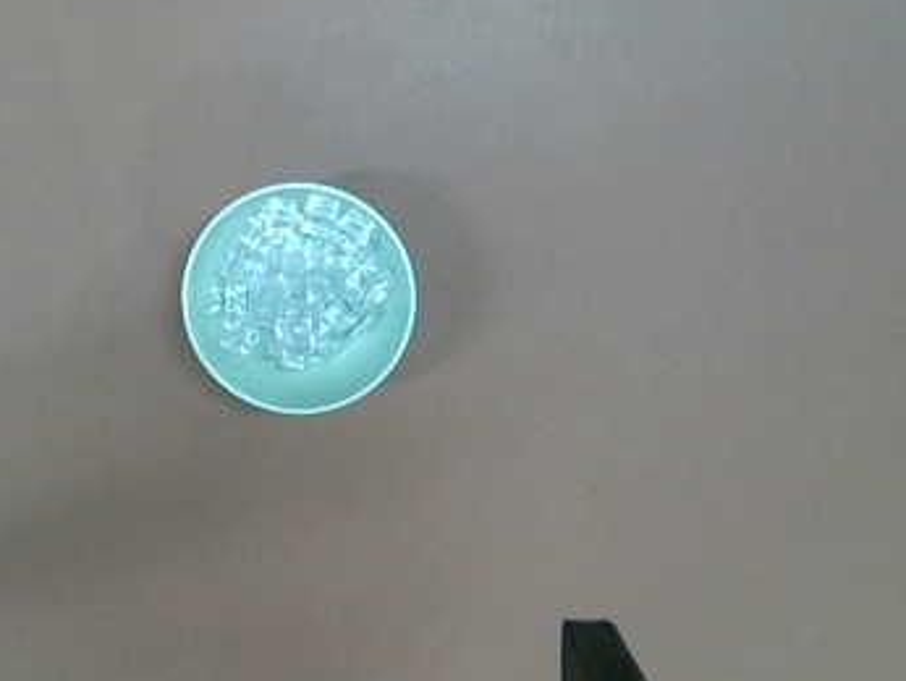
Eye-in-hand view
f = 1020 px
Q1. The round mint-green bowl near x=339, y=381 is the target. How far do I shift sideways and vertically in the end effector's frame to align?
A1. right by 0.020 metres, down by 0.054 metres

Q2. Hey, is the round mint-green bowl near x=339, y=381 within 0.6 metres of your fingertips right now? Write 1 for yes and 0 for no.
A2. 1

